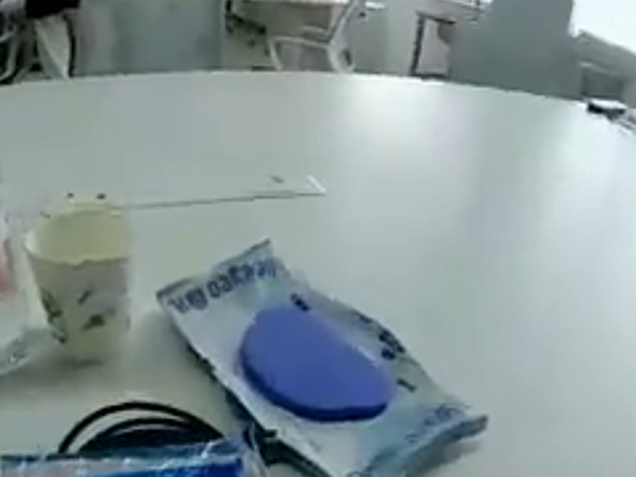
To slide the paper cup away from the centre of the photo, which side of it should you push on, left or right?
Right
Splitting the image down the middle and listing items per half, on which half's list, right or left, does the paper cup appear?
Left
